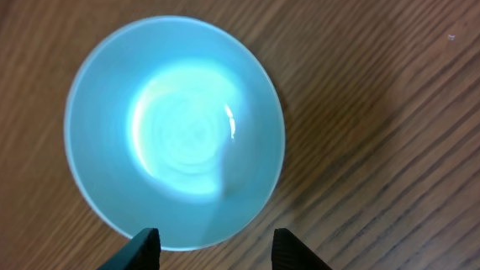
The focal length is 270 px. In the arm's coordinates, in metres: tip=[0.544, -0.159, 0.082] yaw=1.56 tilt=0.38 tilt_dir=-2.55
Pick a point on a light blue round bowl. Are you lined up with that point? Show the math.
Light blue round bowl: pixel (175, 124)
Going straight down, the gripper lands at: (239, 186)
Gap right in the image ~ -0.045 m
Gap up in the image ~ 0.037 m
Image right, in the arm's axes = (cos(yaw), sin(yaw)) = (cos(1.56), sin(1.56)) = (0.011, 1.000)
Image up, in the arm's axes = (-sin(yaw), cos(yaw)) = (-1.000, 0.011)
Move = gap right * image right + gap up * image up = -0.045 * (0.011, 1.000) + 0.037 * (-1.000, 0.011) = (-0.037, -0.045) m
New position = tip + move = (0.544, -0.159) + (-0.037, -0.045) = (0.507, -0.204) m
Length of the move = sqrt((-0.037)**2 + (-0.045)**2) = 0.058 m
Lined up (within 0.02 m)? 0.058 >= 0.02, so no
